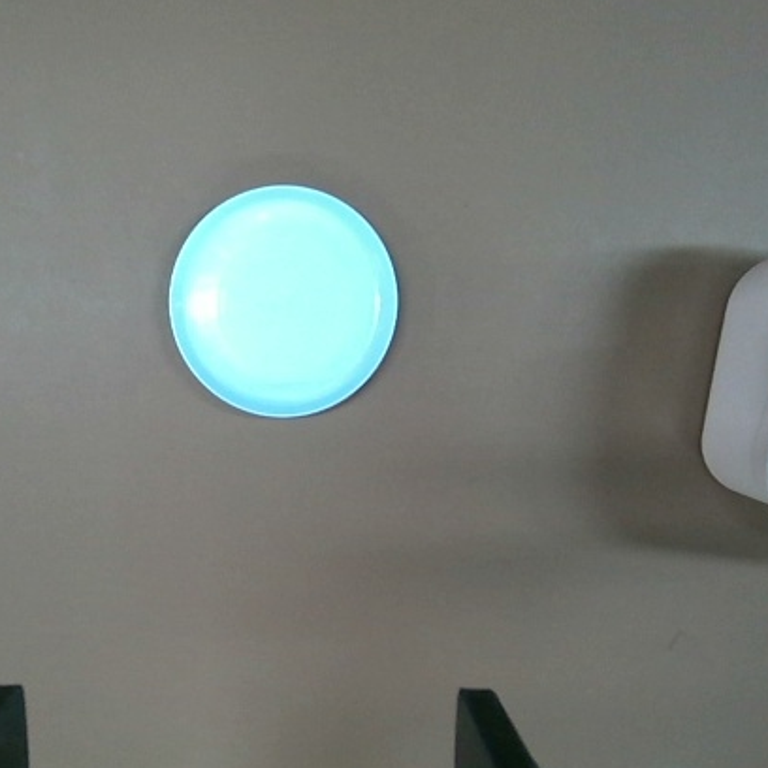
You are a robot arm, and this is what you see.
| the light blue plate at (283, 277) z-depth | 60 centimetres |
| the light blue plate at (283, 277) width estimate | 18 centimetres |
